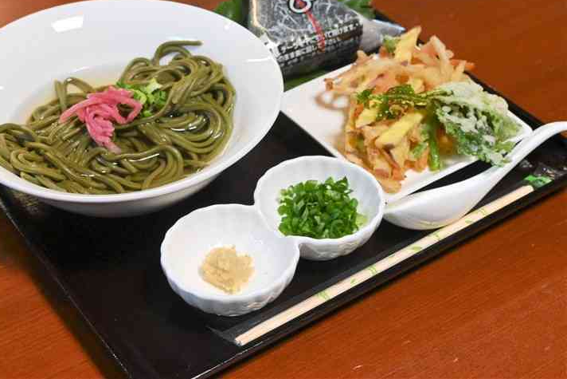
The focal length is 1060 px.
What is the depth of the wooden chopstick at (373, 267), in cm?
63.9
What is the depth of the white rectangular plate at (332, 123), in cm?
75.3
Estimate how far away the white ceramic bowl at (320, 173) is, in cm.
66.9
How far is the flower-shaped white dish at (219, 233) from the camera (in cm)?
63.3
